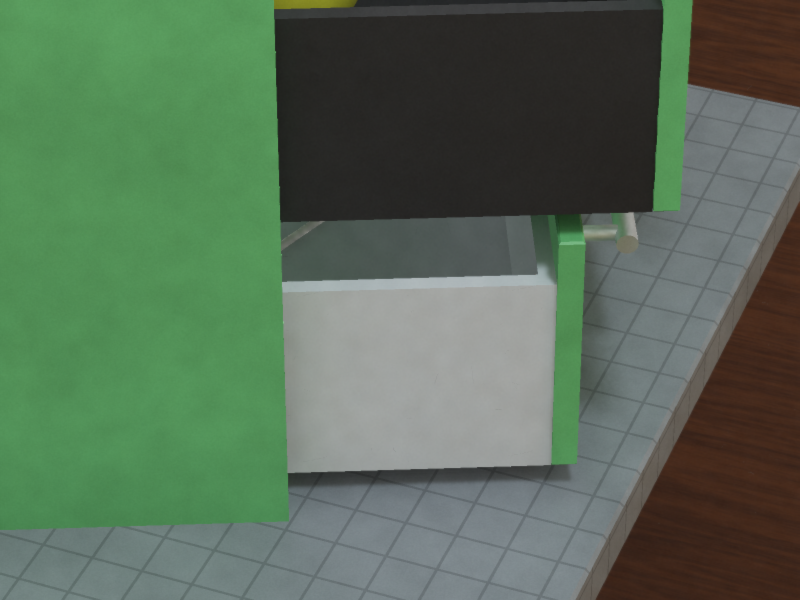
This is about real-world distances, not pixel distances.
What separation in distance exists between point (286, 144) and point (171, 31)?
8.9 cm

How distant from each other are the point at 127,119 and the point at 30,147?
1.74 inches

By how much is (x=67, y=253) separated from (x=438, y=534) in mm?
228

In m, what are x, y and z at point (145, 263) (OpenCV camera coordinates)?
(-0.112, -0.016, 1.451)

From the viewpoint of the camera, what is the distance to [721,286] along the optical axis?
1691mm

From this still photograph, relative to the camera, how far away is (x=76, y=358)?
58.30 inches

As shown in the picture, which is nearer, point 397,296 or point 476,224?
point 397,296

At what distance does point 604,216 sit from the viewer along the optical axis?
1.74 metres

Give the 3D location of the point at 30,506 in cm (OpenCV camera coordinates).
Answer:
(-17.2, 9.6, 153.2)

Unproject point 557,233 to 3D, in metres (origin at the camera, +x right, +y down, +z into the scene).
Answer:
(0.071, -0.030, 1.485)

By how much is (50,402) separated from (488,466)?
0.696 ft

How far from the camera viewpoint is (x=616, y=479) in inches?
61.74

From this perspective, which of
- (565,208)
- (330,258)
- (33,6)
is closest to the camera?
(33,6)

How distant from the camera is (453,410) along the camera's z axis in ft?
5.04

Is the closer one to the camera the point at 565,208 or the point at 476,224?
the point at 565,208

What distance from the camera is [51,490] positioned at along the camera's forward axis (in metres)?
1.53

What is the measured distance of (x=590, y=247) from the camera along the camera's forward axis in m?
1.72

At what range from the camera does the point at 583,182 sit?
4.791ft

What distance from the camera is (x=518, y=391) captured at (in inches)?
60.23

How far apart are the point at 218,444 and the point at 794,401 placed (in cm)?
94.7

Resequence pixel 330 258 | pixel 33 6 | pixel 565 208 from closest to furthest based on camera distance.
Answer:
pixel 33 6 < pixel 565 208 < pixel 330 258

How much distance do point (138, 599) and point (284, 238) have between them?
267 mm
